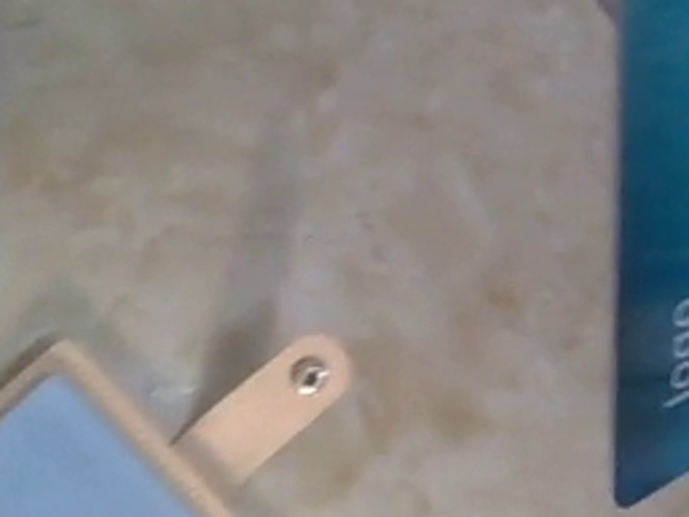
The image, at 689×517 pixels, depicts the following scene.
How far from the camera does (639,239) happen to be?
93 millimetres

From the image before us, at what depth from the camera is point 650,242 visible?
9.4 cm

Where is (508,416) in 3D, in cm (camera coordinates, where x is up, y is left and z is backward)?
(-6.0, -6.3, -40.0)

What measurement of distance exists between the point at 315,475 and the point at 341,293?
70 millimetres

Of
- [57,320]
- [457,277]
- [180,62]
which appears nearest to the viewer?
[57,320]

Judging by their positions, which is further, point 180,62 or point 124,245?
point 180,62

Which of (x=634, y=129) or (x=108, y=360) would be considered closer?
(x=634, y=129)

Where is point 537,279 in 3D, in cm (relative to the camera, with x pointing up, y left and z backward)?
(-0.9, -8.4, -45.5)

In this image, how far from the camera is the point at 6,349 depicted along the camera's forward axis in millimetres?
278

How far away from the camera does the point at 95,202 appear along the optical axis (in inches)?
12.46

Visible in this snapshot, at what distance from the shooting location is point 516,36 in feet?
1.788

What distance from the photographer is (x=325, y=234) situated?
37.7 cm

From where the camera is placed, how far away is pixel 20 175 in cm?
30.4

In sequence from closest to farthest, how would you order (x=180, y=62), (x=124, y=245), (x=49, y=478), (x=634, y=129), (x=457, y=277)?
(x=634, y=129)
(x=49, y=478)
(x=124, y=245)
(x=180, y=62)
(x=457, y=277)

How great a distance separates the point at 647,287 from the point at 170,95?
0.280 metres

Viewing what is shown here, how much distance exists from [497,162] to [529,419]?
0.415 ft

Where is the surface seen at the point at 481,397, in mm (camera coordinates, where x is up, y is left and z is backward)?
(-52, -52, -395)

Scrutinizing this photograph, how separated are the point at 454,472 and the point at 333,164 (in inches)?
4.76

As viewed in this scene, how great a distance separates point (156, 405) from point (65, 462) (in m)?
0.035

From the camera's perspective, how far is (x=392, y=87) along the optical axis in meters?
0.446

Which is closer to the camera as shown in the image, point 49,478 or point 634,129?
point 634,129

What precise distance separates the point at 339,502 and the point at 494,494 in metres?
0.073

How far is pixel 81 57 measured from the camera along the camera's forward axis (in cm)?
33.8
